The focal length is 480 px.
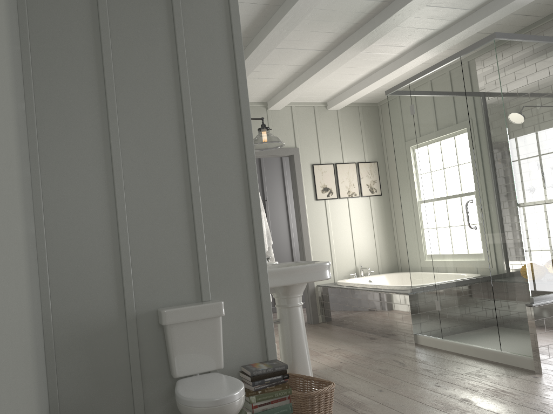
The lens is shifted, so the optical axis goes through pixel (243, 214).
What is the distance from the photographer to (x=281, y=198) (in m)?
7.31

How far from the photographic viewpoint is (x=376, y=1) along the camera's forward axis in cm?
361

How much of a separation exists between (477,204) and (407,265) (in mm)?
2721

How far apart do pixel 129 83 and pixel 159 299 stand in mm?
1149

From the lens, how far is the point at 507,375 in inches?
126

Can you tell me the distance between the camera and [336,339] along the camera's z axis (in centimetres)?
484

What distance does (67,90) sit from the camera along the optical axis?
2.41 meters

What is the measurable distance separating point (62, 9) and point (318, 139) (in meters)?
4.13

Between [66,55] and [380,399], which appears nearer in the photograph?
[66,55]

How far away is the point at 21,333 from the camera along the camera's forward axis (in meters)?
1.29

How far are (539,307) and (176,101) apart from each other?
2.73 metres

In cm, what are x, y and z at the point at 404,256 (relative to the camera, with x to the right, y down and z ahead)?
(211, 55, 625)

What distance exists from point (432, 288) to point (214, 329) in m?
2.45

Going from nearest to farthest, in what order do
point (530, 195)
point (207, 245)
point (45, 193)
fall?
1. point (45, 193)
2. point (207, 245)
3. point (530, 195)

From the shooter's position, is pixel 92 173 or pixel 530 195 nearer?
pixel 92 173

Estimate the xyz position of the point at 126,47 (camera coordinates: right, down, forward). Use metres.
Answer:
(-0.62, -0.89, 2.54)

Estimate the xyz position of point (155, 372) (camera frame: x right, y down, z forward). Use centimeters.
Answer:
(-45, 80, 243)

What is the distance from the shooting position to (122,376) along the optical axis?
7.78ft

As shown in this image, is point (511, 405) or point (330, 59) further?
point (330, 59)

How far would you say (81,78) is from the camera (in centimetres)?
244

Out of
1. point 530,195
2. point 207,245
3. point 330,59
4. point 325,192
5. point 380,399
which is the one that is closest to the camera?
point 207,245

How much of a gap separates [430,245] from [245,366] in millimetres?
2310

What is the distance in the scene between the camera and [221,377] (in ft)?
7.57
